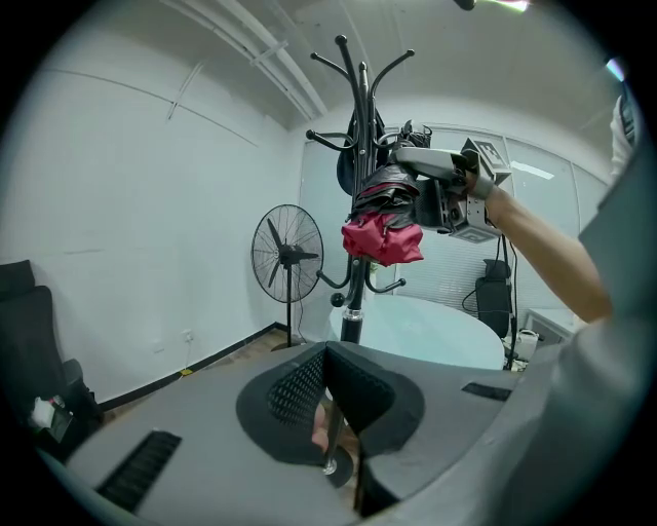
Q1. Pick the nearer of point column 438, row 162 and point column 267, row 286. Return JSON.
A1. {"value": "point column 438, row 162"}

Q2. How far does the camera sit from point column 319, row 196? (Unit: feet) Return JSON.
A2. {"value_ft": 5.3}

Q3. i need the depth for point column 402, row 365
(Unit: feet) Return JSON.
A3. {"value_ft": 0.2}

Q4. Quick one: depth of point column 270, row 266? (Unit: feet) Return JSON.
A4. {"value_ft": 4.3}

